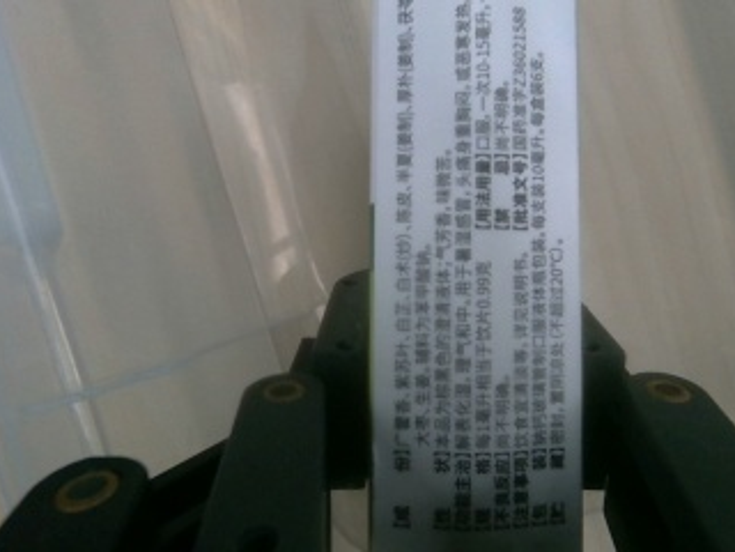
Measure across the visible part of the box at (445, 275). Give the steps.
Physical span ≈ 3.0 cm
Opposite edges: (373, 275), (579, 275)
Span in pixels = 579 - 373 = 206 px
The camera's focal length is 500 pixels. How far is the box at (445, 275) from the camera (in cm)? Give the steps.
Distance from the camera = focal length · physical span / span in pixels = 500 · 3.0 / 206 = 7.3 cm
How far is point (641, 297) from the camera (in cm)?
16.7
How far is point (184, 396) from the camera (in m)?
0.172
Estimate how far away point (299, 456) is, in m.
0.063
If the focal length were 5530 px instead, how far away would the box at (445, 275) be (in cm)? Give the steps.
Distance from the camera = focal length · physical span / span in pixels = 5530 · 3.0 / 206 = 80.5 cm
